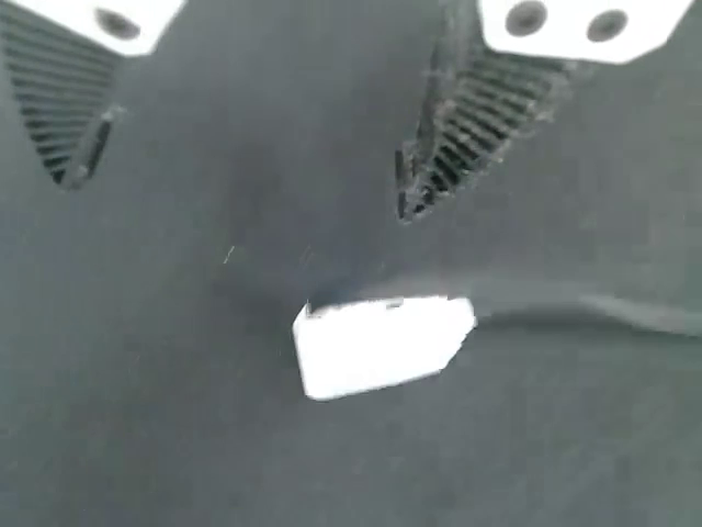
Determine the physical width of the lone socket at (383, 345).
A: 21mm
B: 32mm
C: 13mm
B
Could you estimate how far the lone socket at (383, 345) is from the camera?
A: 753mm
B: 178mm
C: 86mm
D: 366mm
B
